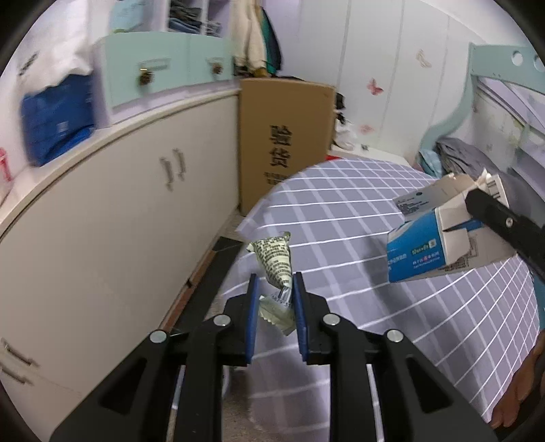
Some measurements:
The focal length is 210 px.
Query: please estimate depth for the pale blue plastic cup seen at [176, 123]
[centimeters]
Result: I don't see the pale blue plastic cup anywhere in the frame.
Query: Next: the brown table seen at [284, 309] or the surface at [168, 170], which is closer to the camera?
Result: I can't spot any brown table.
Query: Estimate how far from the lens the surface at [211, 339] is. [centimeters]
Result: 6.4 cm.
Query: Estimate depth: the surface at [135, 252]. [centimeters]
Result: 53.2 cm.
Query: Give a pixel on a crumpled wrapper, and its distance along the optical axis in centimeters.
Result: [274, 258], 12.7 cm
